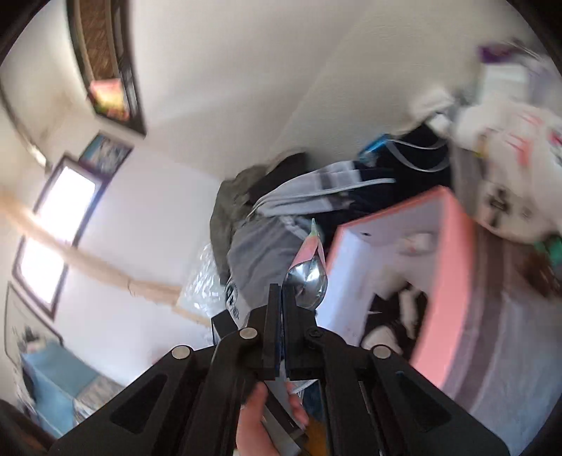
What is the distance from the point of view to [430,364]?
0.609ft

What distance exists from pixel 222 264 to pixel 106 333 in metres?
0.91

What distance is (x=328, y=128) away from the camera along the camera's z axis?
0.74 m

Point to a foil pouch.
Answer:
(309,270)

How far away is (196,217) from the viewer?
133.0 cm

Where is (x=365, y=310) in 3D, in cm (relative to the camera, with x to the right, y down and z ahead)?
(19.0, 17.2, 43.8)

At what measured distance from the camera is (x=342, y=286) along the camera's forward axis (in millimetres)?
503

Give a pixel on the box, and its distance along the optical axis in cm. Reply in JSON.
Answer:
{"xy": [446, 280], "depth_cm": 20.1}

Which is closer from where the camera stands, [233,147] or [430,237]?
[430,237]

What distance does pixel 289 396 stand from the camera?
218 millimetres

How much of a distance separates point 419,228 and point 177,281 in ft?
4.32

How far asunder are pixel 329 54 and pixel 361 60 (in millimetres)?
92

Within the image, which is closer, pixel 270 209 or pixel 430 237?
pixel 430 237

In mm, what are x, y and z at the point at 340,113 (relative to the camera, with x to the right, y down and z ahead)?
(207, -421, 657)

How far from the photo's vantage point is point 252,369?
6.8 centimetres

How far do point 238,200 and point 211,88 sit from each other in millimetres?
589

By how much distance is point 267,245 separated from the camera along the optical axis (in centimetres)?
61.1

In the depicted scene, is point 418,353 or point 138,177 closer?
point 418,353

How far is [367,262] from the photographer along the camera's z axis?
0.52 meters
